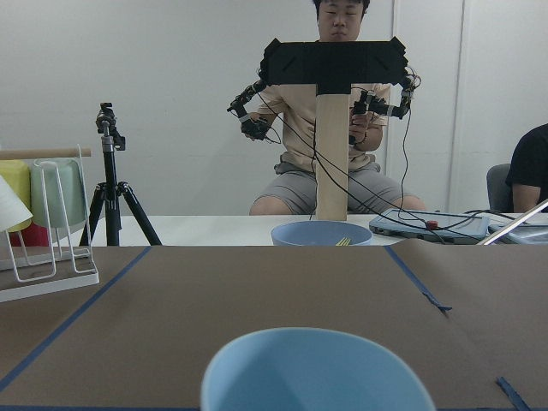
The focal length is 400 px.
Q1. When you look at this photo, can you tell me which of the two, the spot at (493, 157) or the spot at (253, 228), is positioned farther away from the camera that took it?
1) the spot at (493, 157) 2) the spot at (253, 228)
A1. 1) the spot at (493, 157)

Q2. depth of the spot at (466, 79)
1) 1.333 m 2) 2.413 m
A2. 2) 2.413 m

Q3. Do you think the spot at (348, 234) or the spot at (188, 315) is closer to the camera?
1) the spot at (348, 234) 2) the spot at (188, 315)
A3. 2) the spot at (188, 315)

Q4. Order the spot at (69, 392) and the spot at (20, 44) by distance to the camera: which is closest?
1) the spot at (20, 44) 2) the spot at (69, 392)
A4. 2) the spot at (69, 392)

